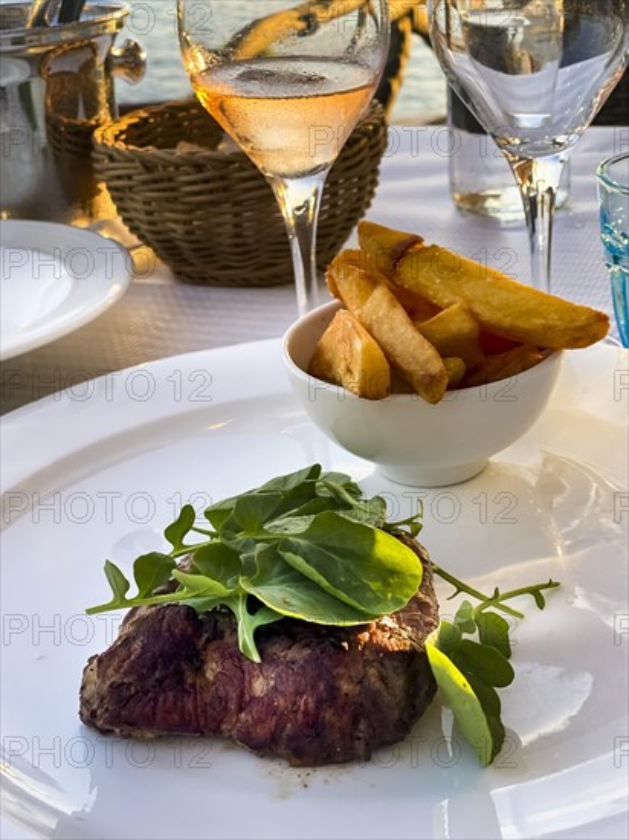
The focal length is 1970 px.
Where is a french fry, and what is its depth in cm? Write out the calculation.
Pixel: (499, 300)
Edges: (399, 261), (600, 338)
Apparent size = √((600 − 399)² + (338 − 261)²) = 215 px
Physical size ≈ 9.1 cm
Depth = focal length × physical size / apparent size = 1970 × 9.1 / 215 = 83.4 cm
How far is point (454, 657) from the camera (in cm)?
71.9
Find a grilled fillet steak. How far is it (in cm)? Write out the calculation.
Pixel: (269, 694)
Edges: (83, 684), (431, 678)
Apparent size = √((431 − 83)² + (684 − 678)²) = 348 px
Physical size ≈ 12.5 cm
Depth = focal length × physical size / apparent size = 1970 × 12.5 / 348 = 70.8 cm
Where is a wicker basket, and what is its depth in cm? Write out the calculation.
Pixel: (222, 196)
Edges: (96, 174), (362, 214)
Apparent size = √((362 − 96)² + (214 − 174)²) = 269 px
Physical size ≈ 15.1 cm
Depth = focal length × physical size / apparent size = 1970 × 15.1 / 269 = 110.6 cm
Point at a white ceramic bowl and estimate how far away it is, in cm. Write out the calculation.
Pixel: (416, 420)
Edges: (296, 393), (522, 432)
Apparent size = √((522 − 296)² + (432 − 393)²) = 229 px
Physical size ≈ 9.9 cm
Depth = focal length × physical size / apparent size = 1970 × 9.9 / 229 = 85.2 cm
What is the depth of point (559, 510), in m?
0.85
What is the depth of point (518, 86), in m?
0.91
